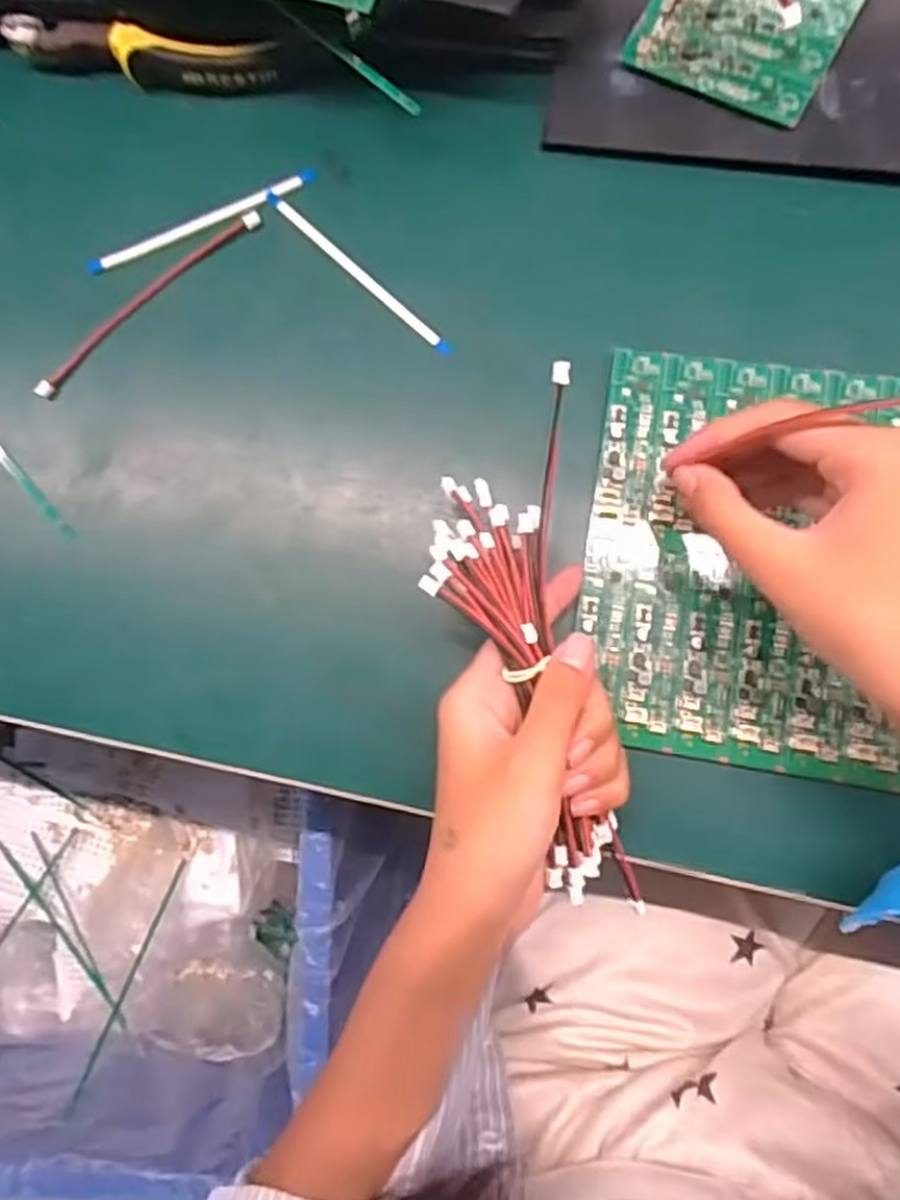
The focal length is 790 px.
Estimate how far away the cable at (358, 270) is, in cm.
36.6
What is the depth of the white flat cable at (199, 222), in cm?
37.9
